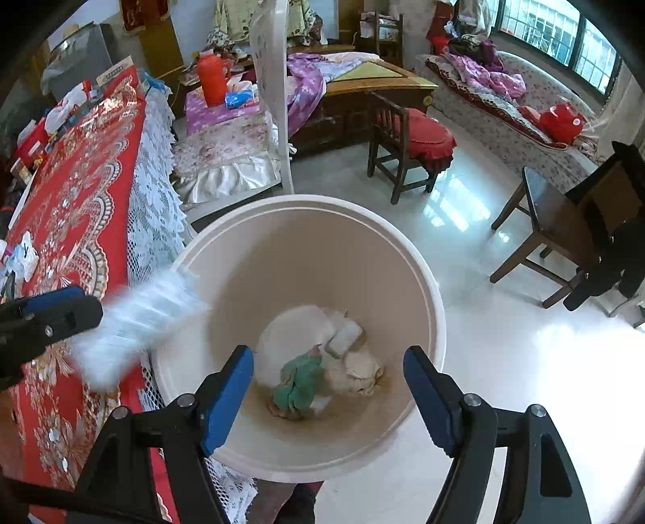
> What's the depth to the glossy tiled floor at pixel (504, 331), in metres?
Close to 0.941 metres.
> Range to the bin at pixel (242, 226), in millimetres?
Approximately 266 millimetres.
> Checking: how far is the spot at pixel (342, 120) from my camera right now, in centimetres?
Somewhere near 121.4 centimetres.
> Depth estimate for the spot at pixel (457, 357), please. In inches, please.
It's roughly 36.0 inches from the lens.
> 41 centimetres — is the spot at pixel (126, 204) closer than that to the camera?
Yes
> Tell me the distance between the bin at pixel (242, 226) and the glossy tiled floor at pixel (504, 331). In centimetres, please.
Best guess: 119.5 centimetres.
